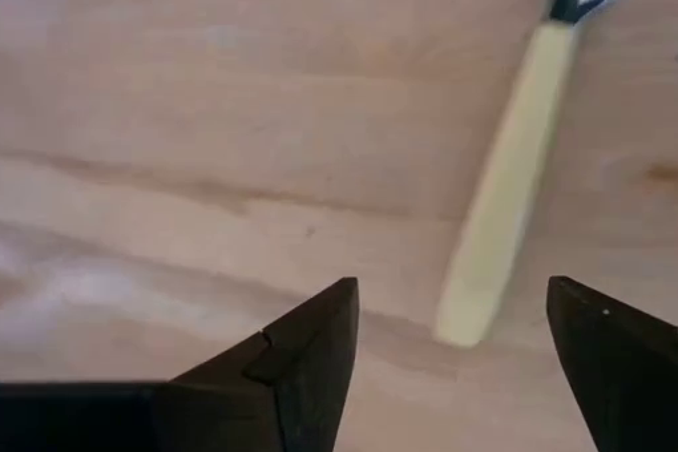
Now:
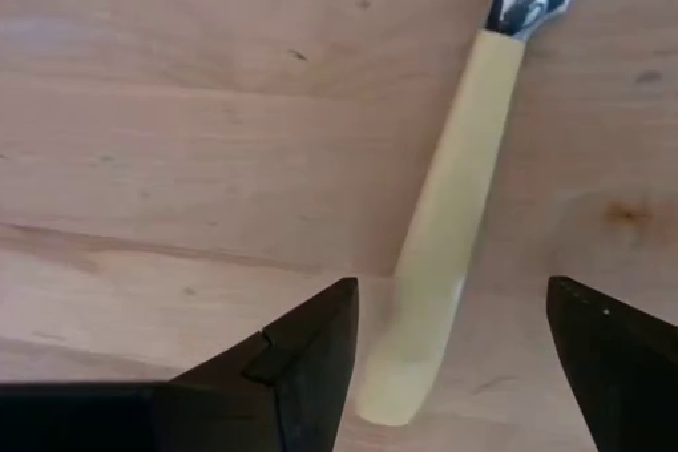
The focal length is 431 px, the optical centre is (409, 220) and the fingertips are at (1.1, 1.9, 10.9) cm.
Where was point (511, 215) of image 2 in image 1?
[567, 174]
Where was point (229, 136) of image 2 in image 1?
[349, 110]
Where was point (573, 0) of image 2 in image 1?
out of view
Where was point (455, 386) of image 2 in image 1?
[517, 317]
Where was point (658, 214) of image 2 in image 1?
out of view
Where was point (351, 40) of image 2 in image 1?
[442, 30]
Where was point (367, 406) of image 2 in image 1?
[442, 330]
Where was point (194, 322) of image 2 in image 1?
[313, 256]
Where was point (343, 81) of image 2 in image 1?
[435, 64]
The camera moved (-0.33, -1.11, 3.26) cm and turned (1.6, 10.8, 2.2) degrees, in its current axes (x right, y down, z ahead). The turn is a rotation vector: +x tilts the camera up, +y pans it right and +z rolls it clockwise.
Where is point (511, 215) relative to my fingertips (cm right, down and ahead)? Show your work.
In image 1: (567, 174)
Lens distortion: small
Without the rotation = (567, 174) rotated by (-1.6, -10.8, -2.2) degrees = (478, 184)
Disparity in x = 478 - 511 = -33 px
Pixels from centre = 478 - 409 = 69 px
Depth = (focal length · move right - pixels from centre · move ahead) / disparity = (431 · (-0.33) - 69 · 3.26) / (-33) = (-142.23 - 224.94) / (-33) = -367.17 / (-33) = 11.1 cm
Right of the camera = (x - centre x) · depth / focal length = (511 - 409) · 11.1 / 431 = 2.6 cm
Down from the camera = (y - centre y) · depth / focal length = (215 - 220) · 11.1 / 431 = -0.1 cm
From the fingertips = (right, down, depth) - fingertips = (2.6, -0.1, 11.1) - (1.1, 1.9, 10.9) = (1.5, -2.0, 0.2) cm
Would closing now pinch that exact spot? maybe
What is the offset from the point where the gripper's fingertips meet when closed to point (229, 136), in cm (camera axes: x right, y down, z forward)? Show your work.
In image 1: (349, 110)
Lens distortion: small
Without the rotation = (349, 110) rotated by (-1.6, -10.8, -2.2) degrees = (259, 122)
Disparity in x = 259 - 229 = 30 px
Pixels from centre = 259 - 409 = -150 px
Depth = (focal length · move right - pixels from centre · move ahead) / disparity = (431 · (-0.33) - (-150) · 3.26) / 30 = (-142.23 - (-489)) / 30 = 346.77 / 30 = 11.6 cm
Right of the camera = (x - centre x) · depth / focal length = (229 - 409) · 11.6 / 431 = -4.8 cm
Down from the camera = (y - centre y) · depth / focal length = (136 - 220) · 11.6 / 431 = -2.3 cm
From the fingertips = (right, down, depth) - fingertips = (-4.8, -2.3, 11.6) - (1.1, 1.9, 10.9) = (-5.9, -4.2, 0.7) cm
Would closing now pinch that exact spot? no
